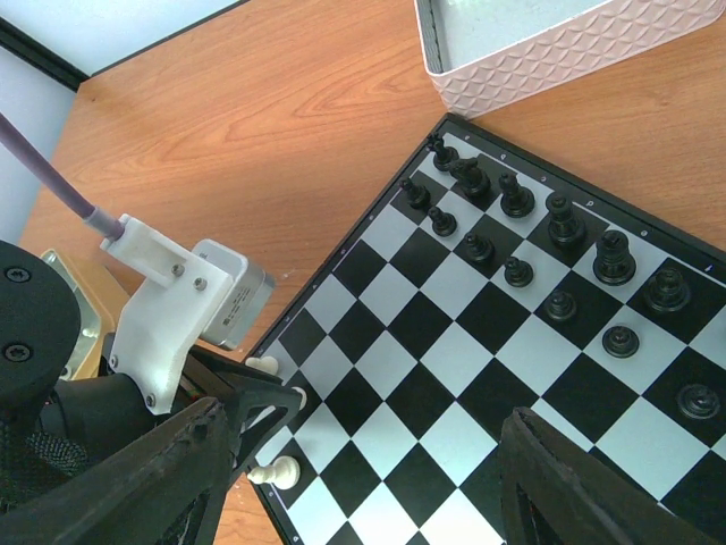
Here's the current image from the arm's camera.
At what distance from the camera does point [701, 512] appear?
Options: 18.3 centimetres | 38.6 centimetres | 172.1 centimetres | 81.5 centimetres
18.3 centimetres

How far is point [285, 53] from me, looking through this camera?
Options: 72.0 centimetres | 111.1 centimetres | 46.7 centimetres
46.7 centimetres

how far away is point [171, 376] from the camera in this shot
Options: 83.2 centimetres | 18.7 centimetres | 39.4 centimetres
18.7 centimetres

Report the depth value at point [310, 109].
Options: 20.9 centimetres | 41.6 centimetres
41.6 centimetres

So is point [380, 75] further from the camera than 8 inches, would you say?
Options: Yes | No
Yes

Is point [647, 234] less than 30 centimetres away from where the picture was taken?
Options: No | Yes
Yes

